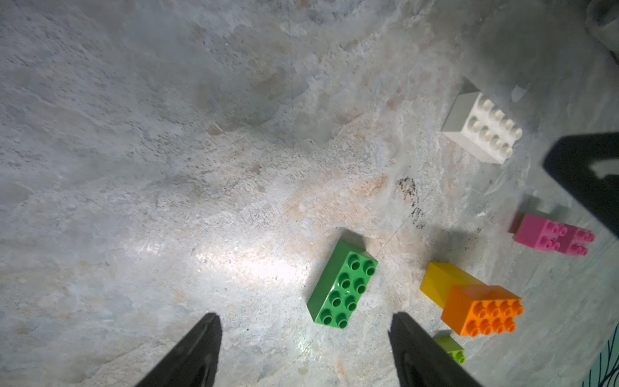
Q: how far are the fingertips from the yellow brick at x=446, y=276 in cm? -> 18.3 centimetres
Q: how far are the fingertips from the pink brick at x=538, y=233 in cm? -> 28.0 centimetres
Q: how far are the fingertips from the dark green brick at x=351, y=266 in cm? -> 8.2 centimetres
